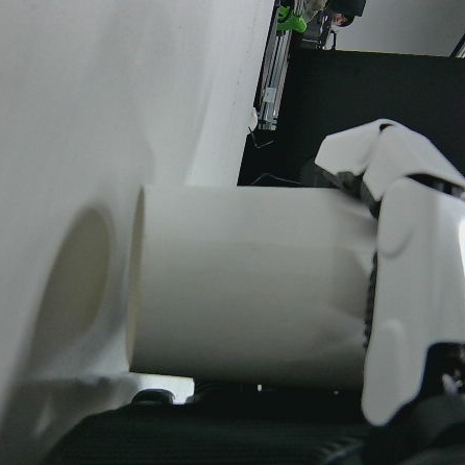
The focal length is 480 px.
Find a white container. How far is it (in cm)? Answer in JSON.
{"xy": [247, 276], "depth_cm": 10.7}
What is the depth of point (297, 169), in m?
0.704
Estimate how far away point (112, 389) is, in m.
0.186
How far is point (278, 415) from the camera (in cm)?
11.1
